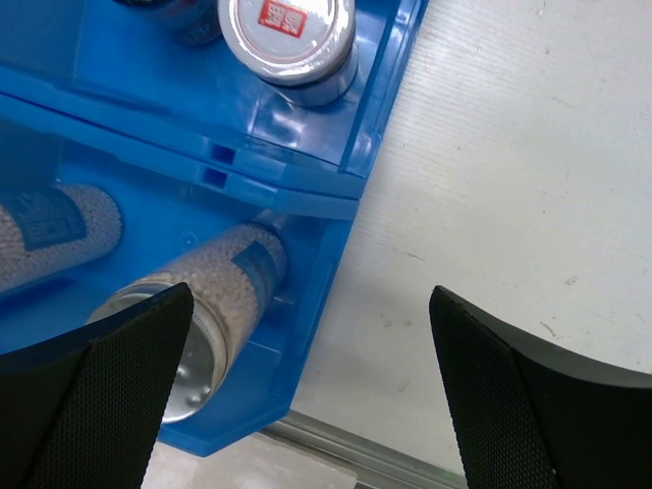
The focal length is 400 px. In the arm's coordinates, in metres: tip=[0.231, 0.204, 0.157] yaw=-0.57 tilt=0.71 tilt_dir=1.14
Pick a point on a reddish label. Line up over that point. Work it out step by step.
Reddish label: at (281, 17)
Going straight down, the gripper lands at: (333, 251)
Offset right in the picture ≈ -0.020 m
Offset up in the picture ≈ 0.112 m
Picture right, in the arm's axes = (cos(yaw), sin(yaw)) = (cos(-0.57), sin(-0.57)) = (0.842, -0.540)
Picture up, in the arm's axes = (-sin(yaw), cos(yaw)) = (0.540, 0.842)
Move = offset right × picture right + offset up × picture up = -0.020 × (0.842, -0.540) + 0.112 × (0.540, 0.842) = (0.044, 0.105) m
New position = tip + move = (0.231, 0.204) + (0.044, 0.105) = (0.275, 0.309) m
Distance to move = √(0.044² + 0.105²) = 0.114 m
Lined up before the move (within 0.02 m)? 0.114 ≥ 0.02, so no
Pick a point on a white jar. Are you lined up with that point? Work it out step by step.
White jar: at (57, 228)
Going straight down, the gripper lands at: (333, 251)
Offset right in the picture ≈ -0.165 m
Offset up in the picture ≈ 0.012 m
Picture right, in the arm's axes = (cos(yaw), sin(yaw)) = (cos(-0.57), sin(-0.57)) = (0.842, -0.540)
Picture up, in the arm's axes = (-sin(yaw), cos(yaw)) = (0.540, 0.842)
Move = offset right × picture right + offset up × picture up = -0.165 × (0.842, -0.540) + 0.012 × (0.540, 0.842) = (-0.132, 0.099) m
New position = tip + move = (0.231, 0.204) + (-0.132, 0.099) = (0.099, 0.303) m
Distance to move = √((-0.132)² + 0.099²) = 0.165 m
Lined up (within 0.02 m)? 0.165 ≥ 0.02, so no
